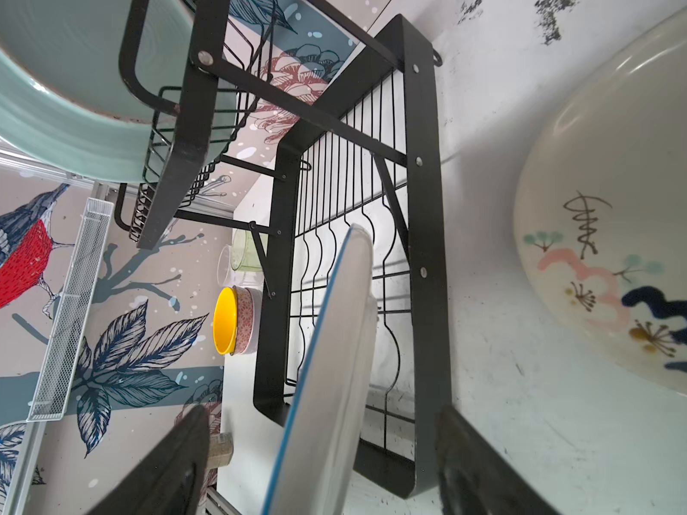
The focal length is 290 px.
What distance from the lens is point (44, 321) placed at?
2.000 feet

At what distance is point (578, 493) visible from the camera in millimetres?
196

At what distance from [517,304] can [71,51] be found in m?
0.357

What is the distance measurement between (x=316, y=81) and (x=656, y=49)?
508 millimetres

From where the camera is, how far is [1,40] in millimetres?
147

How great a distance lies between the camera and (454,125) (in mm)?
308

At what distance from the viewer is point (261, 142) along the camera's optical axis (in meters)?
0.708

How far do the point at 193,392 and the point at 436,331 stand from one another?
2.498 feet

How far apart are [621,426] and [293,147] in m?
0.495

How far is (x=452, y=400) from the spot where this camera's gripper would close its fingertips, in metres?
0.188

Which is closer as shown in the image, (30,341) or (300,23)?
(300,23)

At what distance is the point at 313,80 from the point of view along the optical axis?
1.875 ft

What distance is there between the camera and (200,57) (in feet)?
0.510

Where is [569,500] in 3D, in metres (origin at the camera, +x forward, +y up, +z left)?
(0.199, -0.146, -0.144)

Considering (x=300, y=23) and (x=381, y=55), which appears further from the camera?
(x=300, y=23)

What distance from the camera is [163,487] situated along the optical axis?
0.221 ft

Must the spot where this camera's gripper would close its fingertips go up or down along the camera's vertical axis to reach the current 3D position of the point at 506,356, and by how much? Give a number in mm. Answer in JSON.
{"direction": "down", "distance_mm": 24}

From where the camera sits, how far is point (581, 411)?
200 mm

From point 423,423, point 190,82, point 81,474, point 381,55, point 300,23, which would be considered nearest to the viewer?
point 190,82

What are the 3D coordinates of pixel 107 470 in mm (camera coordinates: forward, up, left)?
(612, -445, 529)

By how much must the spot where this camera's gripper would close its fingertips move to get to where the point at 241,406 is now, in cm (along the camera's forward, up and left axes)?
(53.3, -25.9, 21.9)

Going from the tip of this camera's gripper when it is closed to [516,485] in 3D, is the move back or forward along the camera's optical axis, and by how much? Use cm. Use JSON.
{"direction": "back", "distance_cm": 3.0}

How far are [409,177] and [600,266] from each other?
13.9 centimetres

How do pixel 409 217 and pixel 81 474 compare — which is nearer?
pixel 409 217

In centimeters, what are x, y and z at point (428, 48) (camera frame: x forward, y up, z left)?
(31.3, 21.0, -8.9)

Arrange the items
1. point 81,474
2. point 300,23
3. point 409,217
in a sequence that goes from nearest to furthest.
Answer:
point 409,217, point 300,23, point 81,474

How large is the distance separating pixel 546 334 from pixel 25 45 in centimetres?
38.0
